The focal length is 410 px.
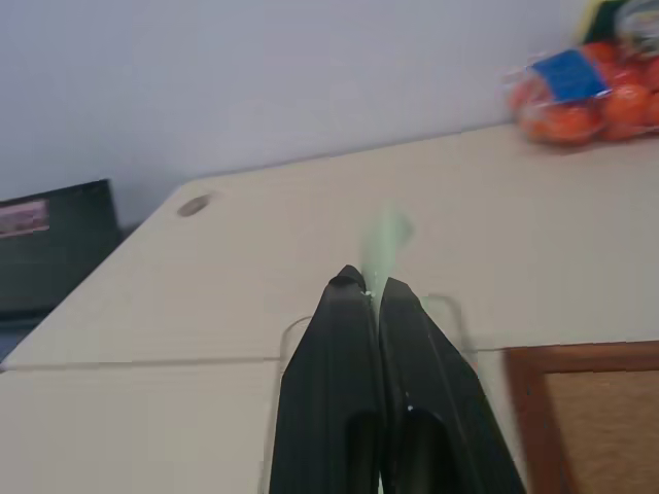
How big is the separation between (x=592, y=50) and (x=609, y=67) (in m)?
0.030

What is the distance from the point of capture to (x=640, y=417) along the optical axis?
0.635ft

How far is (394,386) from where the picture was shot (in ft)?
0.201

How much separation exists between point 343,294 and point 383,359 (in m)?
0.019

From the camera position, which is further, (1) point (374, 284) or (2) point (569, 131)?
(2) point (569, 131)

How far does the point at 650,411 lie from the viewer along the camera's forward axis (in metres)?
0.195

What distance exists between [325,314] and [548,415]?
0.192 meters

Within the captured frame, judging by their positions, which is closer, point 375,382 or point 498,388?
point 375,382

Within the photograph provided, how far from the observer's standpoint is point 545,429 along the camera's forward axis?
205 millimetres

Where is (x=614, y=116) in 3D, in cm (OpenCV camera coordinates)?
(30.5, -14.3, 42.8)

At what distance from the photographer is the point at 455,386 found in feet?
0.206

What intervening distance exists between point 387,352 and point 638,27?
51.0 centimetres

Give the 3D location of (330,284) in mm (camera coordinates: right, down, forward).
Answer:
(0, 8, 89)

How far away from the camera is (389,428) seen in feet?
0.198

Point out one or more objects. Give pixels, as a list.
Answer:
- note [387, 234]

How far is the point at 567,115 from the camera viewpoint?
44.1 cm

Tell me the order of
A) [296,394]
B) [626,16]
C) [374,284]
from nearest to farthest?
[296,394]
[374,284]
[626,16]

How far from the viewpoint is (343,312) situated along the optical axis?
76 mm
